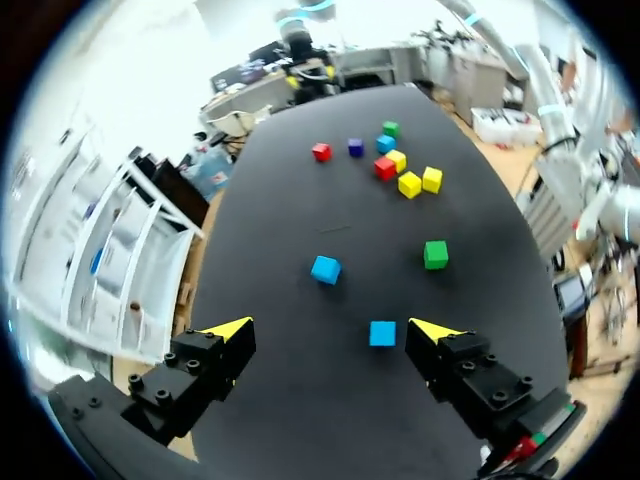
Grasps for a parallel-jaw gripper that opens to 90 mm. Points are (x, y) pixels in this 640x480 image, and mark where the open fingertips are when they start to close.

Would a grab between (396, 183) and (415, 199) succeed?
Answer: Yes

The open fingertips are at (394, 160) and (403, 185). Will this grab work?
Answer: No

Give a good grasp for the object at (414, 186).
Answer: [[395, 181], [420, 200]]

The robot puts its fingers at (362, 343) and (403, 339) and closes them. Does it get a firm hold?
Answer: Yes

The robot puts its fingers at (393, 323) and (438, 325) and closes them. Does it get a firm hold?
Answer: No

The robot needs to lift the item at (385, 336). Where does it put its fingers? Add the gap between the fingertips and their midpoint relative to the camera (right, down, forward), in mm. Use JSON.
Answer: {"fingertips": [[363, 335], [402, 334]], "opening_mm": 52, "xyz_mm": [70, 120, 254]}

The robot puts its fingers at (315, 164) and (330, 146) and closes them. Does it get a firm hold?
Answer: Yes

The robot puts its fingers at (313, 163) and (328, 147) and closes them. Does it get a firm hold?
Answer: Yes

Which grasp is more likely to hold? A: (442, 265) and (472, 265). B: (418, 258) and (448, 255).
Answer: B

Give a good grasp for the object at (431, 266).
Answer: [[417, 259], [450, 257]]

